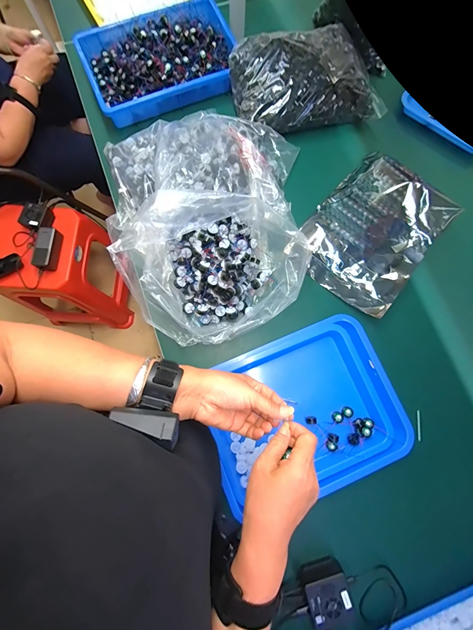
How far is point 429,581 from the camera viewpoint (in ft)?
2.07

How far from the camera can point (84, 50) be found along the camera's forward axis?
0.71 m

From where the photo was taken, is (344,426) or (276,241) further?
(276,241)

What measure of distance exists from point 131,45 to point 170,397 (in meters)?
0.90

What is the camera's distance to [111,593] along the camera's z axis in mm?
159

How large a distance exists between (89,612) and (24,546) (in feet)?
0.18

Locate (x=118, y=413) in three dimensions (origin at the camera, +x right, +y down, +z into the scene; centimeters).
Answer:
(-11.9, 9.9, 27.8)

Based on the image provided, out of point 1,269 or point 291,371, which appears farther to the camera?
point 1,269

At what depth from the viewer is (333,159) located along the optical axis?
792mm

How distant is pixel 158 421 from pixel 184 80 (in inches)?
30.72

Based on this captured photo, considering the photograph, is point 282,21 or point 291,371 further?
point 282,21

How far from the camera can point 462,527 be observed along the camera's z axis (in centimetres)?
62.8

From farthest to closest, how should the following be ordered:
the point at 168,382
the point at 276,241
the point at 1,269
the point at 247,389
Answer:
the point at 1,269 → the point at 276,241 → the point at 247,389 → the point at 168,382

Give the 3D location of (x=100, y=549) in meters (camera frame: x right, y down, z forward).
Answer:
(-0.081, 0.139, 0.164)

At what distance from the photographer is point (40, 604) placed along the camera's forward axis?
13.5 centimetres

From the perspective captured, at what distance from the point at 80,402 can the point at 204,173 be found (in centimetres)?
50.1

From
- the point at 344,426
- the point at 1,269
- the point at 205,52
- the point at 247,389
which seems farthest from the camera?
the point at 1,269

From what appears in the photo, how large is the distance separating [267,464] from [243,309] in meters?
0.33

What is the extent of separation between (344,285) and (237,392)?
41.8 cm

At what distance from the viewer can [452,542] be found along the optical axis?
0.63m

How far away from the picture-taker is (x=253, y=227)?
57.3 centimetres

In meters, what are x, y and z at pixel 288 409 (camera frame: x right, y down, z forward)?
(0.065, 0.118, 0.344)

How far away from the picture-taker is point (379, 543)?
0.69 m
